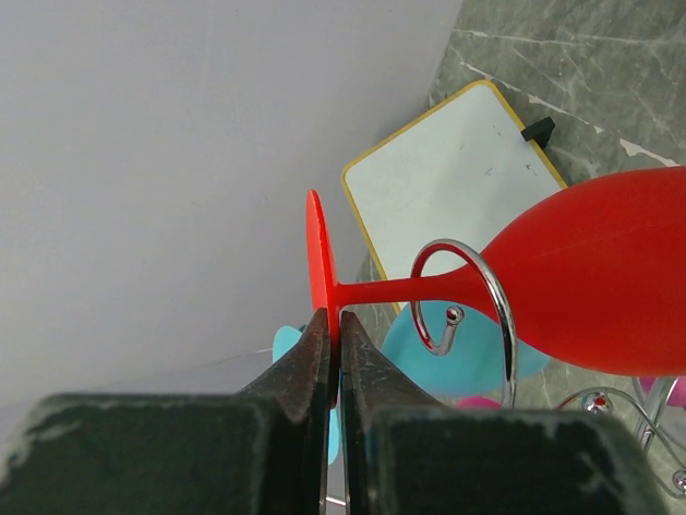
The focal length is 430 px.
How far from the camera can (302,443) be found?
0.147 feet

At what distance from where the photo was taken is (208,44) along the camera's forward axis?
0.437 metres

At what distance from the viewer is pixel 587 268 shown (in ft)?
0.453

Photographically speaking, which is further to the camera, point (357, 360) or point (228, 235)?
point (228, 235)

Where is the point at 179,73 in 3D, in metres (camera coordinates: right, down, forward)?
(-0.170, -0.191, 0.441)

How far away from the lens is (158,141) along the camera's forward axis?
1.551ft

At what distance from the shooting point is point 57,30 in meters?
0.374

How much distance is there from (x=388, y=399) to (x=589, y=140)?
44.3 centimetres

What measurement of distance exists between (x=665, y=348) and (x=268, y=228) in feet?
1.755

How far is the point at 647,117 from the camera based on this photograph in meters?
0.378

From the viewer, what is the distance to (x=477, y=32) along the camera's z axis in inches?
20.72

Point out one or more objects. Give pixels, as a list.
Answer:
- red wine glass (604, 280)

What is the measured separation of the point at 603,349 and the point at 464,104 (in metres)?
0.414

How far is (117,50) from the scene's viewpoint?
0.403 meters

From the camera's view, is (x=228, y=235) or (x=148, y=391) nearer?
(x=228, y=235)

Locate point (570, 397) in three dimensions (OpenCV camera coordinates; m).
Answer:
(0.233, 0.143, 0.432)

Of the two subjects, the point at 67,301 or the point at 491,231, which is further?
the point at 67,301

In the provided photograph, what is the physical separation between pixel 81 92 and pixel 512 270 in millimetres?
440
